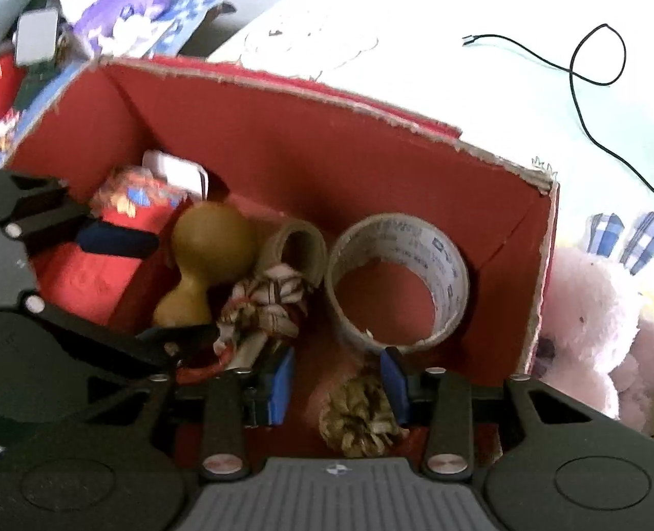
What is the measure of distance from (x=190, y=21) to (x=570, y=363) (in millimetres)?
592

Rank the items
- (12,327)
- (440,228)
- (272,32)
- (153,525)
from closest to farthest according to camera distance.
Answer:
(153,525)
(12,327)
(440,228)
(272,32)

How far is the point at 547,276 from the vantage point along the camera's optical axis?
0.131m

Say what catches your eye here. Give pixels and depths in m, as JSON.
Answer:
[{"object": "pine cone", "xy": [360, 415], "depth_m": 0.196}, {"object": "patterned knot", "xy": [273, 297], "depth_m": 0.213}, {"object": "tan gourd", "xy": [201, 261], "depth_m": 0.227}, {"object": "red cardboard box", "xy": [288, 143], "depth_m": 0.214}, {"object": "tape roll", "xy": [396, 281], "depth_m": 0.268}, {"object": "red printed packet", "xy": [134, 205], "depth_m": 0.247}]

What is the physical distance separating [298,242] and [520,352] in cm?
16.2

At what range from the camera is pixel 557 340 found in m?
0.147

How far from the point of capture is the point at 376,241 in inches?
9.65

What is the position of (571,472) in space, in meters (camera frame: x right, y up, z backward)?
(0.040, -0.035, -0.047)

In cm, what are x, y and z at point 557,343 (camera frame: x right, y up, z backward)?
(10.4, -3.6, -14.7)

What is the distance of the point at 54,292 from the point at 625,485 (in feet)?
0.978

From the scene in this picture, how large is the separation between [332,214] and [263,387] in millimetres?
184

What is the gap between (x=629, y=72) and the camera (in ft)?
1.147

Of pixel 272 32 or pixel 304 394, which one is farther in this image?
pixel 272 32

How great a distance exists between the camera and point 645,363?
7.30 inches

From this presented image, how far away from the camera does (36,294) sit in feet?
0.354

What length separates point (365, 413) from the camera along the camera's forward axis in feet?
0.639

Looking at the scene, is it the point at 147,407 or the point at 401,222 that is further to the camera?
the point at 401,222

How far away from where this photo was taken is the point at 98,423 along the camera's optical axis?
0.065 meters
